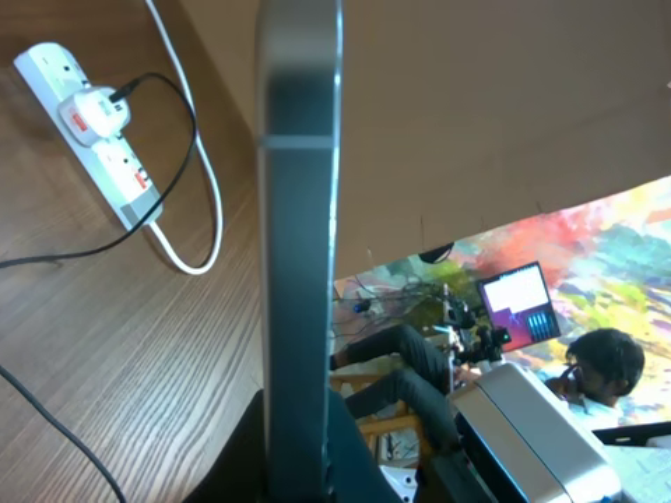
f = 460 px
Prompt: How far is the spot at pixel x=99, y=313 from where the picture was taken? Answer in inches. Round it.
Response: ~17 in

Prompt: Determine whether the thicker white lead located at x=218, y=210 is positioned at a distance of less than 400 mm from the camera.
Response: Nope

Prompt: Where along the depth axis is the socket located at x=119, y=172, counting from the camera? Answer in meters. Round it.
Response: ~0.47 m

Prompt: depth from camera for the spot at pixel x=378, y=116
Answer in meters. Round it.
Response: ~0.80 m

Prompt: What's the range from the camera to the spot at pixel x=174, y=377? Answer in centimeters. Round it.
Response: ~49 cm

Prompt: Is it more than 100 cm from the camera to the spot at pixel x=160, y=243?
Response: Nope

